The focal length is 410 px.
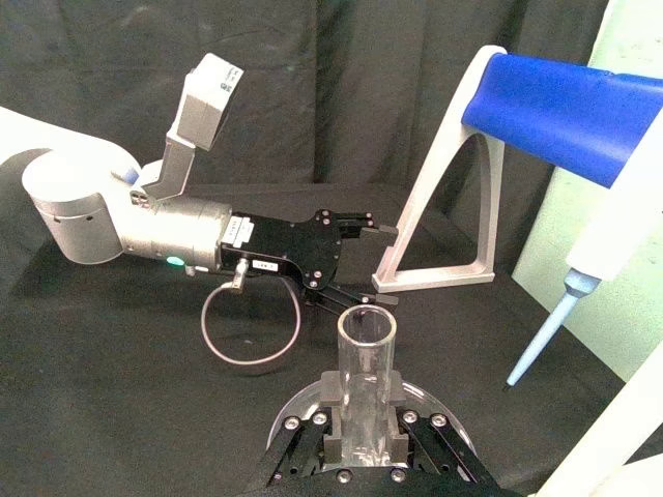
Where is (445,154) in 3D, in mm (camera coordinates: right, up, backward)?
(120, 99, -425)

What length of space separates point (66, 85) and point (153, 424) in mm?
586

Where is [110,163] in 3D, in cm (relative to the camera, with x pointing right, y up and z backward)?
(-18.4, 7.2, -33.9)

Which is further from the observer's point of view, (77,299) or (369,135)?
(369,135)

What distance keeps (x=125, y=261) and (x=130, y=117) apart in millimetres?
309

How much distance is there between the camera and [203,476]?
28.5 cm

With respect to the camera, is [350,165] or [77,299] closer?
[77,299]

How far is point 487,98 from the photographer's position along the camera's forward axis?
38.2 cm

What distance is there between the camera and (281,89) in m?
0.694

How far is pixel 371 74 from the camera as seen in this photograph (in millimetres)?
719

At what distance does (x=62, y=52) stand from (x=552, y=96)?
0.683 meters

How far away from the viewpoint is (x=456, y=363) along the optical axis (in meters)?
0.412

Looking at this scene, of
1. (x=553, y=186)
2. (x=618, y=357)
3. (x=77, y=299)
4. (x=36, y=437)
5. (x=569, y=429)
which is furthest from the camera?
(x=553, y=186)

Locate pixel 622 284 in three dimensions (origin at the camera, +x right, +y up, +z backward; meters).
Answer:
(0.508, -0.061, -0.704)

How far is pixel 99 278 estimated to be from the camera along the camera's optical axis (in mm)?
470

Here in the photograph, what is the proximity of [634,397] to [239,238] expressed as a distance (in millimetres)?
282

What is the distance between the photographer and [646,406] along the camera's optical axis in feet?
0.713

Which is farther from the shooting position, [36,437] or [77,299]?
[77,299]

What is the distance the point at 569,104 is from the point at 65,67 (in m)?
0.699

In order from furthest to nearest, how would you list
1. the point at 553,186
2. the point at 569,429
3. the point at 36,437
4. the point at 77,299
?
the point at 553,186 > the point at 77,299 > the point at 569,429 > the point at 36,437

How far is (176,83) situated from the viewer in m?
0.665

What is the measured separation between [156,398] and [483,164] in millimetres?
399

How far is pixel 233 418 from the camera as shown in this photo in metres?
0.328
